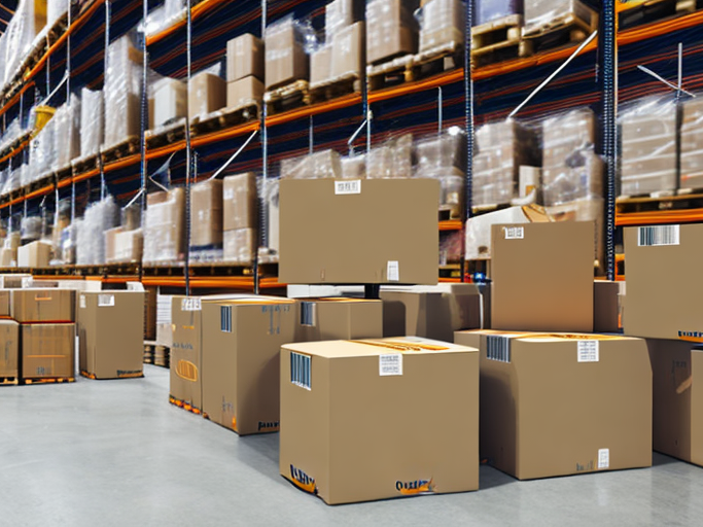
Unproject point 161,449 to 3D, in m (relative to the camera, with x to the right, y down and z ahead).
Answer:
(-0.81, 0.79, 2.63)

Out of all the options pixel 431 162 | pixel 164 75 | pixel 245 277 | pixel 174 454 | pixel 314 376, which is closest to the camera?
pixel 314 376

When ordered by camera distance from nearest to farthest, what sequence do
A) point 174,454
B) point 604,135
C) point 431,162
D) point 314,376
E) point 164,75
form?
point 314,376, point 174,454, point 604,135, point 431,162, point 164,75

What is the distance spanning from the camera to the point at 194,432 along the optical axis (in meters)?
2.92

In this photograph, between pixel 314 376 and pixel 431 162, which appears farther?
pixel 431 162

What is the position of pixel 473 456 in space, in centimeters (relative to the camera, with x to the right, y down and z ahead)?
(41, 65, 209)

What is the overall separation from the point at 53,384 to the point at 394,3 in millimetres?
3409

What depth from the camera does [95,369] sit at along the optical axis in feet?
14.8

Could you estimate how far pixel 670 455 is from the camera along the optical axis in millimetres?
2465

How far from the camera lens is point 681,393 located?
2.39 m

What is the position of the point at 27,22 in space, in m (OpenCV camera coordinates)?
(-4.78, -3.56, 9.20)

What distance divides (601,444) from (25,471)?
2.13m

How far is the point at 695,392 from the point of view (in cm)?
233

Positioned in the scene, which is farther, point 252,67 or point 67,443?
point 252,67

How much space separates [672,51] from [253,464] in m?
2.73

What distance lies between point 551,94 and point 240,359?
2218 millimetres

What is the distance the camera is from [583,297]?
8.37 ft

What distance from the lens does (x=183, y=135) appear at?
558 centimetres

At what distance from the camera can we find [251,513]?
1.88 metres

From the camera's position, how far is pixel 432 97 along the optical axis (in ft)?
13.1

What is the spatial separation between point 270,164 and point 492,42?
2.04 metres

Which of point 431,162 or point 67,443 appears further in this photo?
point 431,162

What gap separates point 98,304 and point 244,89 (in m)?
1.99
